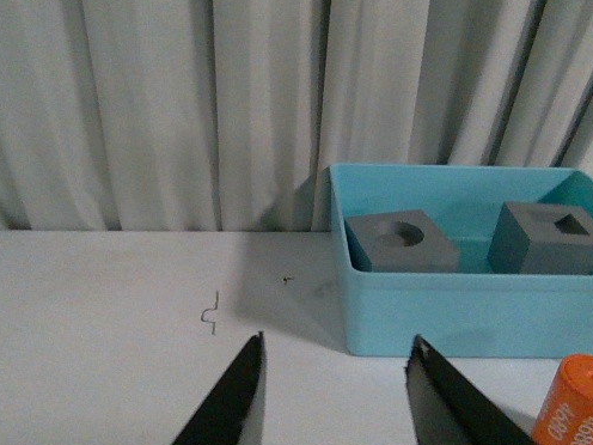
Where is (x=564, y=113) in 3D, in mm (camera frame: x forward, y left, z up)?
(567, -314, 128)

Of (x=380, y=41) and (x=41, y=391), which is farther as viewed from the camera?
(x=380, y=41)

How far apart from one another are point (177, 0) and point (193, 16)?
0.81 inches

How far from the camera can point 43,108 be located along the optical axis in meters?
0.528

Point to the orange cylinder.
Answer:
(582, 413)

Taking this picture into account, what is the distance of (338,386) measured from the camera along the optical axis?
41.9 centimetres

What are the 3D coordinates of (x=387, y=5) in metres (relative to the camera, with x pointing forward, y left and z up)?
(0.489, -0.092, 0.218)

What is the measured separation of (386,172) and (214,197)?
0.221 metres

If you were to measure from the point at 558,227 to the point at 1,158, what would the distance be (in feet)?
2.152

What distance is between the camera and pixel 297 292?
21.04 inches

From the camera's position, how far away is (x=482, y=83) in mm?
549

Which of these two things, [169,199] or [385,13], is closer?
[385,13]

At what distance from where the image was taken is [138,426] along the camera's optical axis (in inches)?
14.87

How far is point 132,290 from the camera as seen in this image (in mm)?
529

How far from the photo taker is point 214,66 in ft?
1.727

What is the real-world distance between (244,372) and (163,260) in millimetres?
521

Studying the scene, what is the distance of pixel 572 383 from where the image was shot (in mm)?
323

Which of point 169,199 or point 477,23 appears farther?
point 169,199
